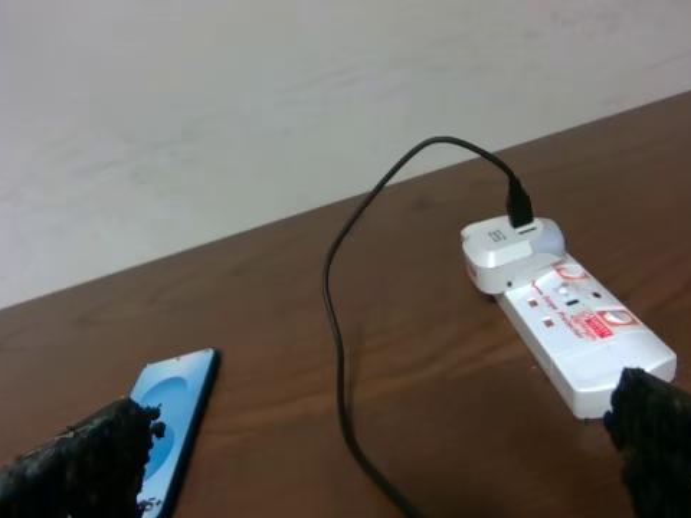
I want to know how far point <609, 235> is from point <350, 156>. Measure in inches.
My estimate is 12.8 inches.
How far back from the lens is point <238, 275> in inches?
21.2 inches or so.
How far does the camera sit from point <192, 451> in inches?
It's 13.2 inches away.
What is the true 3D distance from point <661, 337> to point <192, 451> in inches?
12.9 inches or so.
